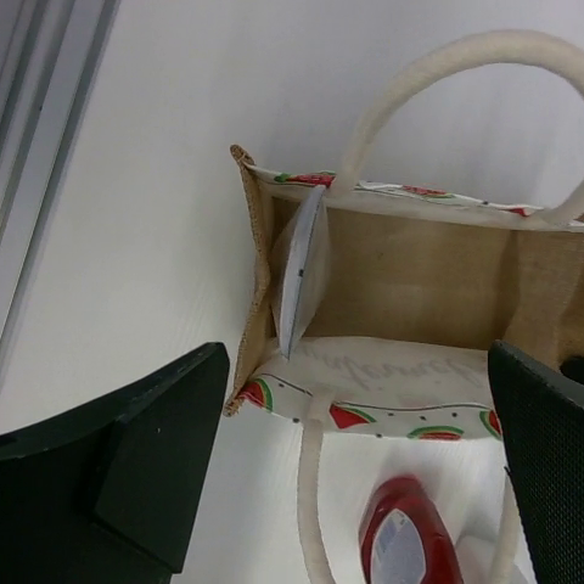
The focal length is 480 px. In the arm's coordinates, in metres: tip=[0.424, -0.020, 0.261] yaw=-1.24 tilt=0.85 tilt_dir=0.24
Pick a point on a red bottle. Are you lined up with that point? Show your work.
Red bottle: pixel (405, 540)
Going straight down, the gripper lands at: (327, 308)
Gap right in the image ≈ 0.052 m
Gap up in the image ≈ -0.160 m
Image right, in the arm's axes = (cos(yaw), sin(yaw)) = (cos(-1.24), sin(-1.24)) = (0.325, -0.946)
Image up, in the arm's axes = (-sin(yaw), cos(yaw)) = (0.946, 0.325)
Move = gap right × image right + gap up × image up = 0.052 × (0.325, -0.946) + (-0.160) × (0.946, 0.325) = (-0.134, -0.101) m
New position = tip + move = (0.424, -0.020) + (-0.134, -0.101) = (0.290, -0.121) m
Distance to move = √((-0.134)² + (-0.101)²) = 0.168 m
Lined up (within 0.02 m)? 0.168 ≥ 0.02, so no
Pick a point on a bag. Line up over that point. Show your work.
Bag: pixel (437, 274)
Going straight down, the gripper lands at: (327, 308)
Gap right in the image ≈ 0.091 m
Gap up in the image ≈ 0.028 m
Image right, in the arm's axes = (cos(yaw), sin(yaw)) = (cos(-1.24), sin(-1.24)) = (0.325, -0.946)
Image up, in the arm's axes = (-sin(yaw), cos(yaw)) = (0.946, 0.325)
Move = gap right × image right + gap up × image up = 0.091 × (0.325, -0.946) + 0.028 × (0.946, 0.325) = (0.056, -0.077) m
New position = tip + move = (0.424, -0.020) + (0.056, -0.077) = (0.480, -0.097) m
Distance to move = √(0.056² + (-0.077)²) = 0.095 m
Lined up to begin with (within 0.02 m)? 0.095 ≥ 0.02, so no
